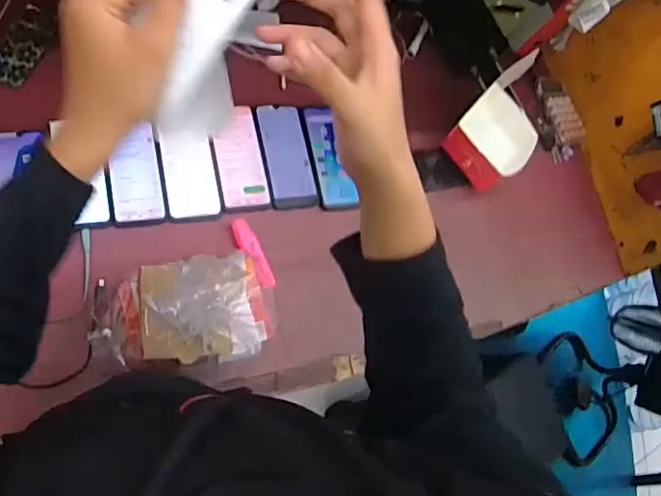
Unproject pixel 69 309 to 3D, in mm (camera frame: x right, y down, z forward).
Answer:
(-325, 86, 703)

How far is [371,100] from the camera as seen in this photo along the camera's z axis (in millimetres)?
368

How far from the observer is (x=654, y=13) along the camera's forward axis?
95.8cm

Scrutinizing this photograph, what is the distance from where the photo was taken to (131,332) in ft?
2.23

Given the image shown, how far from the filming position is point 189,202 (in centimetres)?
81.1

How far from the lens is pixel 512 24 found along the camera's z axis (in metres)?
1.09

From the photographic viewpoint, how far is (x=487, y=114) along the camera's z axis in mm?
1013

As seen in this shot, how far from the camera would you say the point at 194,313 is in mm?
552

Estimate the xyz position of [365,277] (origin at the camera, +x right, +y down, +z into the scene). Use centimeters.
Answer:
(2.8, 2.4, 47.5)

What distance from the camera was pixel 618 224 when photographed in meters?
1.14

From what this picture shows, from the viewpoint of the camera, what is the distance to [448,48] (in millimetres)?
1029

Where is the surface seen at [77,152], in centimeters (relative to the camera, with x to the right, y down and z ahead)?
(-14.2, -5.2, 30.9)
